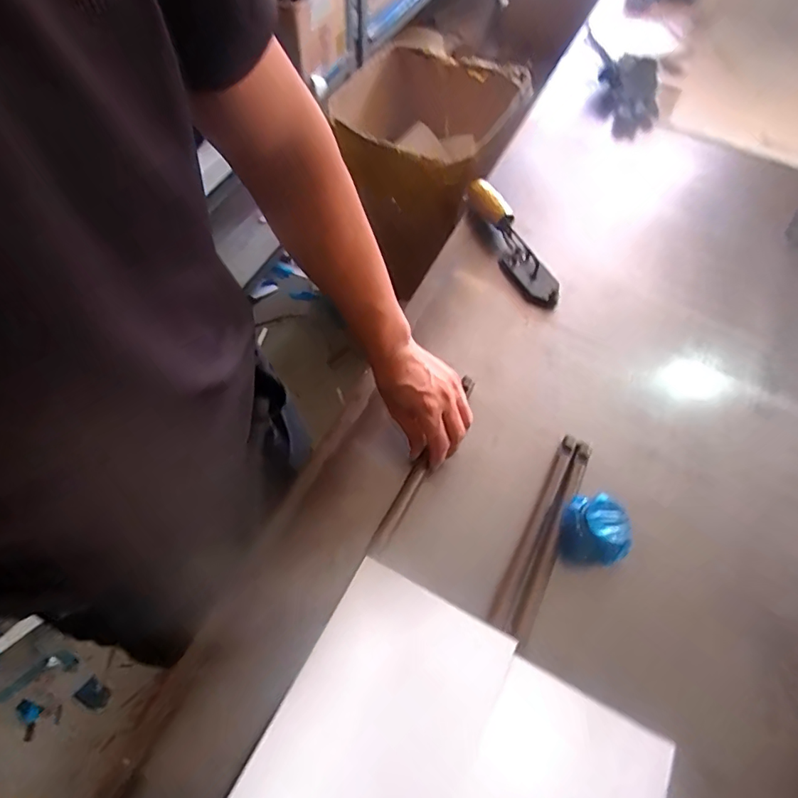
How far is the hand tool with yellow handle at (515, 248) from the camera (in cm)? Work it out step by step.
Opposite edges: (470, 183), (551, 308)
Actual size ≈ 22.8 cm
Size in the image = sqrt((551 - 470)^2 + (308 - 183)^2) = 149 px
Focal length ≈ 500 px
Distance = focal length * actual size / size in the image = 500 * 22.8 / 149 = 76.5 cm
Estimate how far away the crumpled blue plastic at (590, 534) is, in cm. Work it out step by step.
Opposite edges: (559, 529), (631, 529)
Actual size ≈ 8.0 cm
Size in the image = 631 - 559 = 72 px
Distance = focal length * actual size / size in the image = 500 * 8.0 / 72 = 55.6 cm
